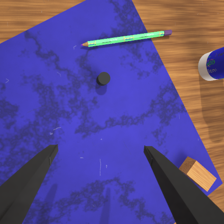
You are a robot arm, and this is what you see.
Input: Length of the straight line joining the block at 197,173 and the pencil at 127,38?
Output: Roughly 234 millimeters.
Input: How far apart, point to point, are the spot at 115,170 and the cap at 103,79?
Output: Roughly 138 millimeters.
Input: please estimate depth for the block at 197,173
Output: Roughly 232 millimeters.
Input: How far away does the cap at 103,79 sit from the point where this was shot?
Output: Roughly 184 millimeters.
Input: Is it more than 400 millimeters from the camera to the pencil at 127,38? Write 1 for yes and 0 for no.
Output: 0
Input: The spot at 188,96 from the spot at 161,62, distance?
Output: Roughly 73 millimeters.
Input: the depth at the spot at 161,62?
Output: Roughly 223 millimeters.
